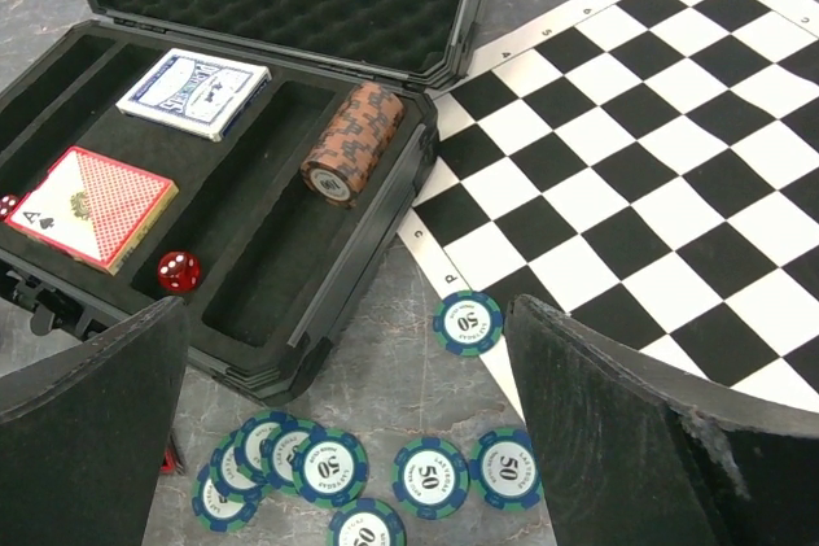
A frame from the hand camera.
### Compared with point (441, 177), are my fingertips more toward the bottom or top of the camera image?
Bottom.

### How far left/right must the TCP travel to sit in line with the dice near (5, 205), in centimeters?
Left: 23.0 centimeters.

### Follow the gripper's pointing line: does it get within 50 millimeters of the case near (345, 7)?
No.

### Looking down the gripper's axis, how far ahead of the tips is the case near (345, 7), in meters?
~0.294 meters.

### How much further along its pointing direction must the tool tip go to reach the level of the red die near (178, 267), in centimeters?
~10.8 centimeters.

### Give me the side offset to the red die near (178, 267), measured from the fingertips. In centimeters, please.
Left: 9.7 centimeters.

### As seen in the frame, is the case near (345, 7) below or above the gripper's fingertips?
Above.

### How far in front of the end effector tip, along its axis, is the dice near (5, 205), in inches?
~6.8 inches.

